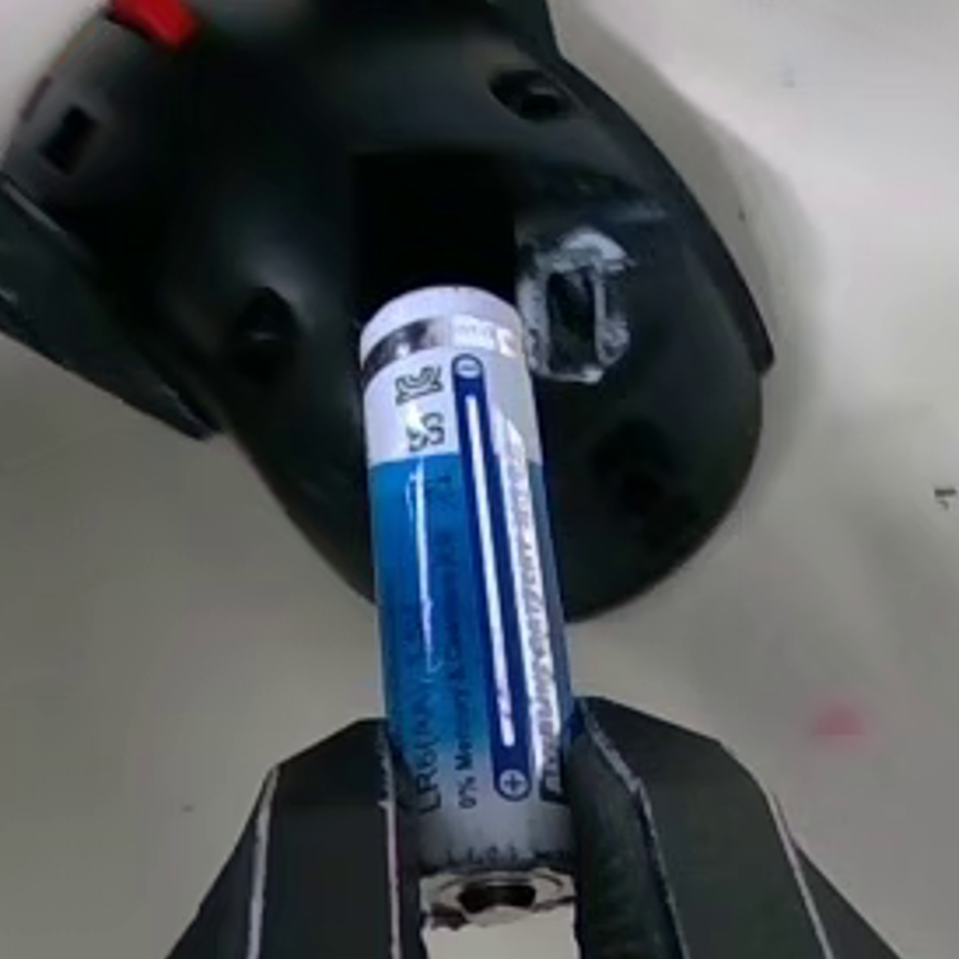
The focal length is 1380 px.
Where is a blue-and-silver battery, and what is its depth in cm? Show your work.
Position in the image: (460, 502)
Edges: (379, 613), (553, 593)
Size in pixels = √((553 − 379)² + (613 − 593)²) = 175 px
Real size ≈ 1.3 cm
Depth = focal length × real size / size in pixels = 1380 × 1.3 / 175 = 10.3 cm
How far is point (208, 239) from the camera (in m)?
0.166
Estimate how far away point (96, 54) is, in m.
0.181
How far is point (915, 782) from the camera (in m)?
0.150
